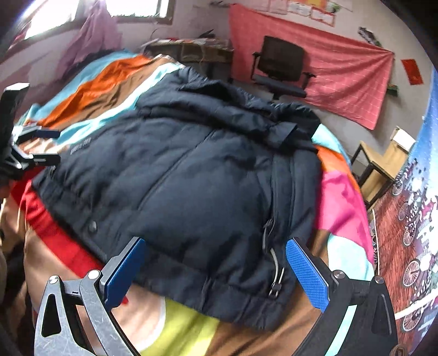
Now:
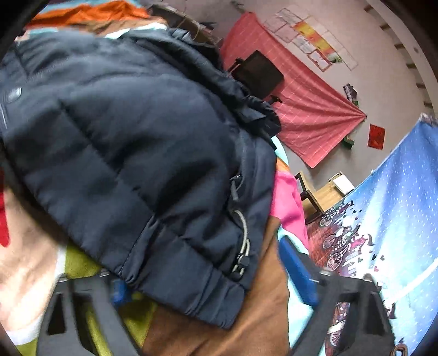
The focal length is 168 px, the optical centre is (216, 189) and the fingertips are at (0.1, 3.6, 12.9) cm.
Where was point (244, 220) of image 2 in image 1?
[276, 257]
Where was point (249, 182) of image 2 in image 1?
[284, 217]
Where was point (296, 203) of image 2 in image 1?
[349, 201]
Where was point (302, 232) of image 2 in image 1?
[355, 230]
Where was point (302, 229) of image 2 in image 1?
[355, 228]
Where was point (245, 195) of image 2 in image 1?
[281, 231]
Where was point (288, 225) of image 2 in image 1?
[340, 229]
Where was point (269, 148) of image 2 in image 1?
[308, 158]
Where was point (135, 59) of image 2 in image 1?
[159, 147]
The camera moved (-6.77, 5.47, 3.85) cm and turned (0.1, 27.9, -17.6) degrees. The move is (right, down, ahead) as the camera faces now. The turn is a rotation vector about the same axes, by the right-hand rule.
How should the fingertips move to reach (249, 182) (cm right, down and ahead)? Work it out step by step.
Match in image 1: (284, 217)
Lens distortion: small
With the camera's turn undone = (284, 217) rotated by (-0.1, -27.9, 17.6) degrees = (189, 222)
Parallax in x = 189 - 249 = -60 px
Pixels from centre = 189 - 216 = -27 px
Depth = (focal length * move right - pixels from centre * move ahead) / parallax = (168 * (-6.77) - (-27) * 3.85) / (-60) = (-1137.36 - (-103.95)) / (-60) = -1033.41 / (-60) = 17.2 cm
Right of the camera = (x - centre x) * depth / focal length = (249 - 216) * 17.2 / 168 = 3.4 cm
Down from the camera = (y - centre y) * depth / focal length = (182 - 189) * 17.2 / 168 = -0.7 cm
Offset = (right, down, depth) - fingertips = (3.4, -0.7, 17.2) - (0.1, 3.6, 12.9) = (3.3, -4.3, 4.3) cm
Between the fingers? no
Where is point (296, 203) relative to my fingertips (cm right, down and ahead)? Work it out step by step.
Match in image 1: (349, 201)
Lens distortion: too large to triangulate
Estimated depth ~ 33.0 cm
Right of the camera ~ 17.2 cm
Down from the camera ~ 3.0 cm
Offset = (right, down, depth) - fingertips = (17.2, 3.0, 33.0) - (0.1, 3.6, 12.9) = (17.1, -0.6, 20.1) cm
Between the fingers? no
